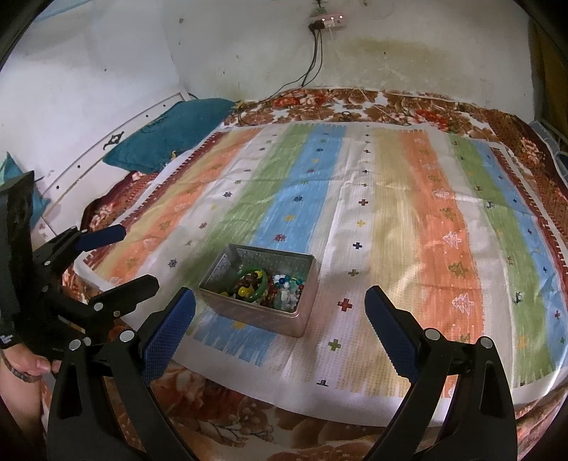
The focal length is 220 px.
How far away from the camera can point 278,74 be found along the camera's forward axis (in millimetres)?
919

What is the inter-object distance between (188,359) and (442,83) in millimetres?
1295

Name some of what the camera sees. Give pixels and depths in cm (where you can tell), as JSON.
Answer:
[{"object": "silver metal box", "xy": [304, 312], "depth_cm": 25.2}, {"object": "striped cloth", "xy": [391, 213], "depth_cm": 38.7}, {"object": "teal pillow", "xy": [170, 131], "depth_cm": 80.9}, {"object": "green bangle", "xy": [264, 279]}]

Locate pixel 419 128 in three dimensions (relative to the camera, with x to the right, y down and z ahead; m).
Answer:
(0.502, -0.382, 0.626)

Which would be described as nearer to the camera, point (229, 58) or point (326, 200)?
point (326, 200)

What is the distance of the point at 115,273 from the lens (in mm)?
403

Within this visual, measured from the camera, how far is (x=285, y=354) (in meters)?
0.246

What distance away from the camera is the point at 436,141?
557 millimetres

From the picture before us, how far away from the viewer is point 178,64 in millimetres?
980

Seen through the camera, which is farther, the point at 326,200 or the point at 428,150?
the point at 428,150

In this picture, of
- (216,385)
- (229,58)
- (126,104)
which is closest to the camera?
(216,385)

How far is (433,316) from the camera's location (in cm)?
23.8

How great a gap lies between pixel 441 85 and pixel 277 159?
0.895 m

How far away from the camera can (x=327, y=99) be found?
2.929ft

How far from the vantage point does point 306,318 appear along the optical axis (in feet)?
0.862

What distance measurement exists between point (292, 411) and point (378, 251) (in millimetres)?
272

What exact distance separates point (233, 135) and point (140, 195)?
0.459 metres

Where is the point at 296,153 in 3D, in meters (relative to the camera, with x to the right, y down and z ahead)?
(0.038, -0.236, 0.625)
